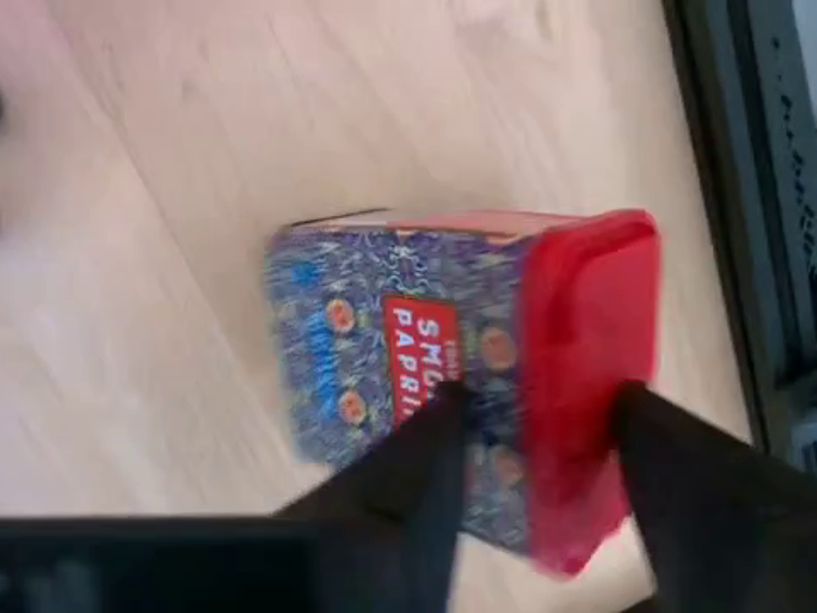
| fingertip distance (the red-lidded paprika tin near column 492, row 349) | 2 centimeters |
